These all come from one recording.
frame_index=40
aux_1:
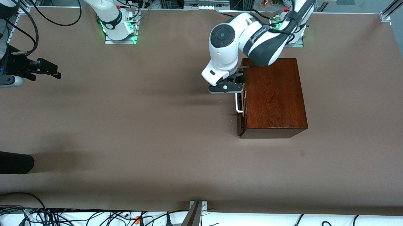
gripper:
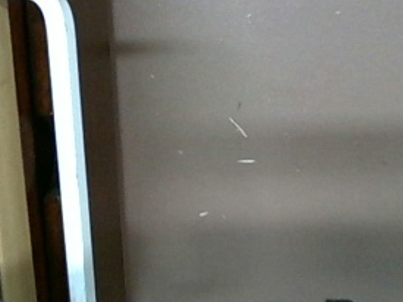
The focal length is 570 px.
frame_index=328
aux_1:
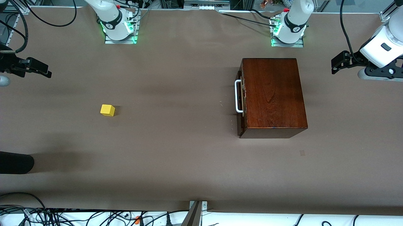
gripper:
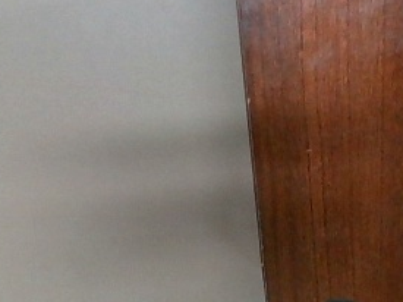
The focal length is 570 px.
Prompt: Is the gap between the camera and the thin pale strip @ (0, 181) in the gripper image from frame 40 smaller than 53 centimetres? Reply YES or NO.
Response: YES

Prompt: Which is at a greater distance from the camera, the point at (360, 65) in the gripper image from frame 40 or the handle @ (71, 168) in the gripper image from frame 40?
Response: the point at (360, 65) in the gripper image from frame 40

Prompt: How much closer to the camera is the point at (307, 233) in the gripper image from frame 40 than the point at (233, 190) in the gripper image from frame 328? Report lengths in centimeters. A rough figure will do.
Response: 23 centimetres

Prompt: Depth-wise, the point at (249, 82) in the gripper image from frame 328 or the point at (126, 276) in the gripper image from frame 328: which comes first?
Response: the point at (249, 82) in the gripper image from frame 328

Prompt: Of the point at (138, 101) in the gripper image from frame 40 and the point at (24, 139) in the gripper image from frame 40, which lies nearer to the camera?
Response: the point at (24, 139) in the gripper image from frame 40

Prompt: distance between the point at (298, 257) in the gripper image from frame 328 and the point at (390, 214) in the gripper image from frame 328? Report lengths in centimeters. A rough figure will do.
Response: roughly 7 centimetres

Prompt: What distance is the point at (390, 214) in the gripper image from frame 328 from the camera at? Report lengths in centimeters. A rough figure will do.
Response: roughly 39 centimetres

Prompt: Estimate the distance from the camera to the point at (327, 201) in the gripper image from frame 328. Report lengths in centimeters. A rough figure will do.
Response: roughly 39 centimetres

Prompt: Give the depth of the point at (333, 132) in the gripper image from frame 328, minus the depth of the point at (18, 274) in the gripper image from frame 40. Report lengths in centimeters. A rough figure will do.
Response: 15 centimetres

